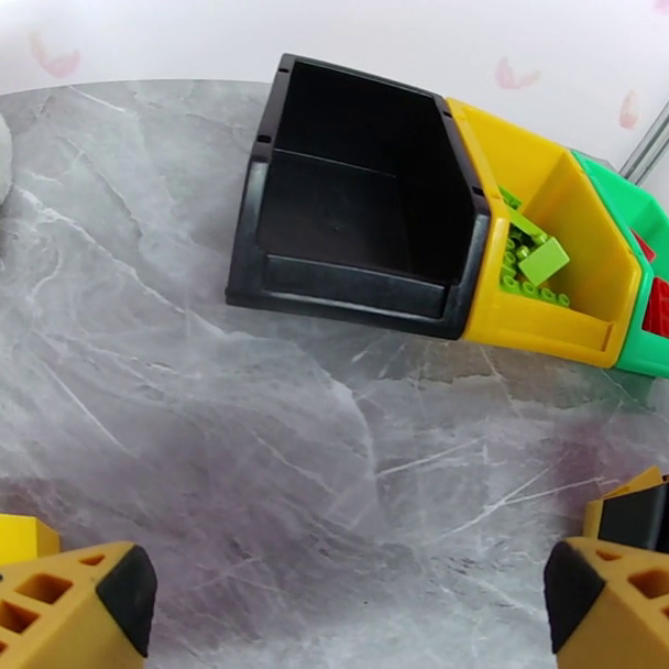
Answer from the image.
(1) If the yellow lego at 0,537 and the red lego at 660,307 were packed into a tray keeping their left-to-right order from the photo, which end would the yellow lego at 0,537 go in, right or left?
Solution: Left.
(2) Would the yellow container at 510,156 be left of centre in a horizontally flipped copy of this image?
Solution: Yes.
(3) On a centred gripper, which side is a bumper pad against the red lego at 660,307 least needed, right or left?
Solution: Left.
